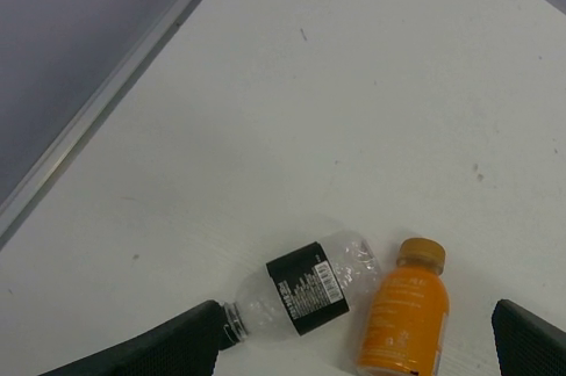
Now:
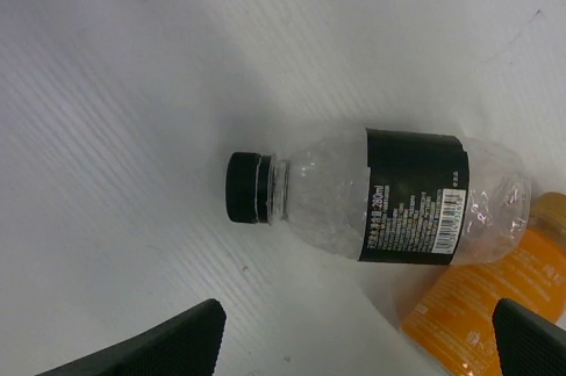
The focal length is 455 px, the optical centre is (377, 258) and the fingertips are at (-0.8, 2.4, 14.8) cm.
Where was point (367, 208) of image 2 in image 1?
[280, 297]
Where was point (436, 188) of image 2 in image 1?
[310, 268]
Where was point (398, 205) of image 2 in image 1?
[295, 287]
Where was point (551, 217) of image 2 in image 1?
[407, 254]
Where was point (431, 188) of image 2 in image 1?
[308, 269]
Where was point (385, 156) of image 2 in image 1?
[277, 267]
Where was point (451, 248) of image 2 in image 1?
[340, 295]
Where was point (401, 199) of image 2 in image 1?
[295, 282]
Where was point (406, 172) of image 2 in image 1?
[291, 269]
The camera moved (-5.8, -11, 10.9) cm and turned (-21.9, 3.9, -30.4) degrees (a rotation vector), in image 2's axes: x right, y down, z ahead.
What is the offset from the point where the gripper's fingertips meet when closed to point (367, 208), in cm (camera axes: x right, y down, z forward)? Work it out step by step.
In image 1: (280, 297)
Lens distortion: small
With the camera's turn undone = (280, 297) rotated by (21.9, -3.9, 30.4) degrees = (282, 57)
Disparity in y = 57 - 208 = -151 px
Pixels from centre = 57 - 258 = -201 px
Depth = (focal length × move down - pixels from centre × move ahead) / disparity = (455 × (-11) - (-201) × 10.9) / (-151) = (-5005 - (-2190.9)) / (-151) = -2814.1 / (-151) = 18.6 cm
Right of the camera = (x - centre x) × depth / focal length = (367 - 377) × 18.6 / 455 = -0.4 cm
Down from the camera = (y - centre y) × depth / focal length = (208 - 258) × 18.6 / 455 = -2.0 cm
Offset = (right, down, depth) - fingertips = (-0.4, -2.0, 18.6) - (-0.8, 2.4, 14.8) = (0.4, -4.4, 3.8) cm
Between the fingers? no
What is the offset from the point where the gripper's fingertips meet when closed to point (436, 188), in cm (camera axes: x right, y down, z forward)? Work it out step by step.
In image 1: (310, 268)
Lens distortion: small
With the camera's turn undone = (310, 268) rotated by (21.9, -3.9, 30.4) degrees = (325, 45)
Disparity in y = 45 - 188 = -143 px
Pixels from centre = 45 - 258 = -213 px
Depth = (focal length × move down - pixels from centre × move ahead) / disparity = (455 × (-11) - (-213) × 10.9) / (-143) = (-5005 - (-2321.7)) / (-143) = -2683.3 / (-143) = 18.8 cm
Right of the camera = (x - centre x) × depth / focal length = (436 - 377) × 18.8 / 455 = 2.4 cm
Down from the camera = (y - centre y) × depth / focal length = (188 - 258) × 18.8 / 455 = -2.9 cm
Offset = (right, down, depth) - fingertips = (2.4, -2.9, 18.8) - (-0.8, 2.4, 14.8) = (3.2, -5.3, 4.0) cm
Between the fingers? no
